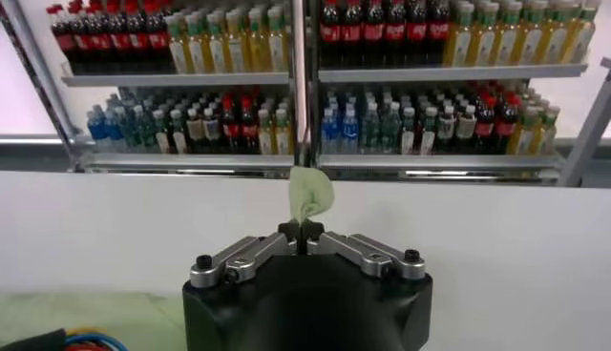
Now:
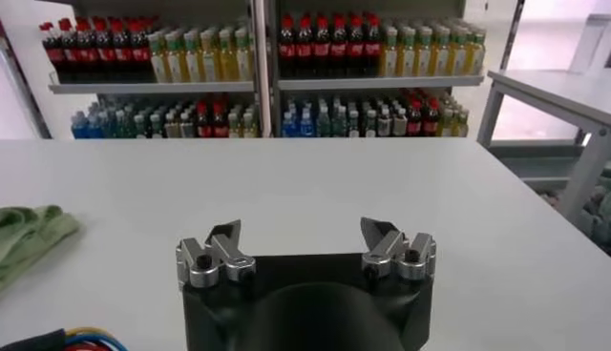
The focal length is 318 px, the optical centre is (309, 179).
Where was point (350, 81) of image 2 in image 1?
[409, 72]
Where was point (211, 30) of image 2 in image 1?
[239, 10]
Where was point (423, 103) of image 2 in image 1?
[496, 98]
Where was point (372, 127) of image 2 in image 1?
[431, 128]
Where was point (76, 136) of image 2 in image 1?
[94, 134]
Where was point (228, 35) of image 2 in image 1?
[259, 16]
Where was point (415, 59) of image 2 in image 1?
[495, 43]
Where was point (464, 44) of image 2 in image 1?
[564, 21]
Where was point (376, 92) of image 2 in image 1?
[437, 83]
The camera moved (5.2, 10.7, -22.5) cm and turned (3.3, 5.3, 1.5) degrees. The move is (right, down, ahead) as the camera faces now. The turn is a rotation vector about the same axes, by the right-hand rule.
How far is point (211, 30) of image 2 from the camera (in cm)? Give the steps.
Match in image 1: (239, 10)
Lens distortion: small
Without the rotation = (239, 10) rotated by (-3.3, -5.3, -1.5) degrees = (206, 31)
Shift in x = 206 - 211 = -5 px, too small to triangulate
Estimated depth ≈ 134.1 cm
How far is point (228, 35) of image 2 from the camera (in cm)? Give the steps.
Match in image 1: (259, 16)
Lens distortion: small
Without the rotation = (259, 16) rotated by (-3.3, -5.3, -1.5) degrees = (226, 37)
Shift in x = 226 - 228 = -2 px, too small to triangulate
Estimated depth ≈ 131.3 cm
